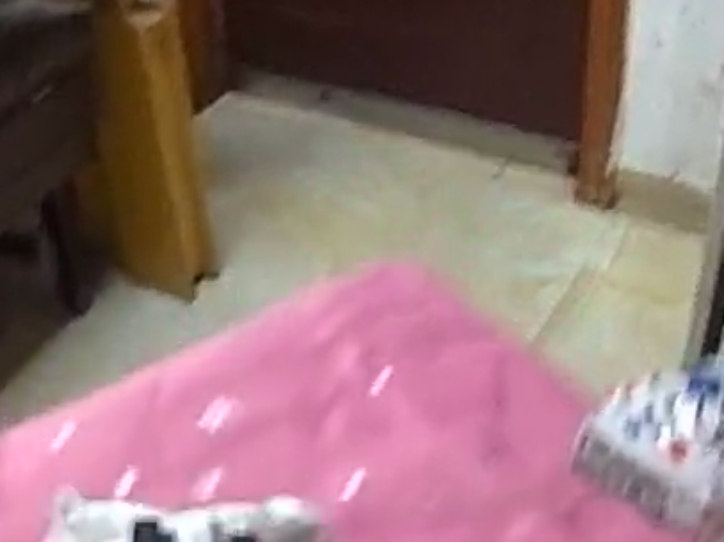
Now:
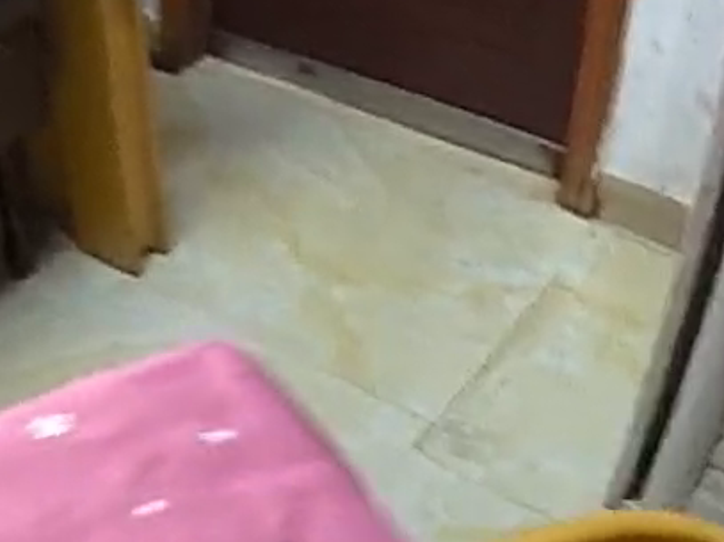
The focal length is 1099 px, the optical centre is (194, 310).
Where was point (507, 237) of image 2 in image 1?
[535, 233]
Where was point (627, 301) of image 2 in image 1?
[651, 281]
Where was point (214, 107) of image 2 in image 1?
[239, 140]
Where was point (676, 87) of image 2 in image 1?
[679, 78]
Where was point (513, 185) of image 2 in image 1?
[533, 186]
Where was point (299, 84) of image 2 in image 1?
[319, 111]
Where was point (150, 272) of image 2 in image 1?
[202, 297]
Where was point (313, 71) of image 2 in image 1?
[333, 97]
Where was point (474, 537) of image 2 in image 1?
hidden
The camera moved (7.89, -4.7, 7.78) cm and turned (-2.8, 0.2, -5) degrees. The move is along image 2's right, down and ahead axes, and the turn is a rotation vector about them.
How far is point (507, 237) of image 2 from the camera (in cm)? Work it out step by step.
In image 1: (535, 233)
Lens distortion: too large to triangulate
Depth ~ 167.4 cm
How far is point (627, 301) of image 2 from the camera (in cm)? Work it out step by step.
In image 1: (651, 281)
Lens distortion: too large to triangulate
Depth ~ 154.0 cm
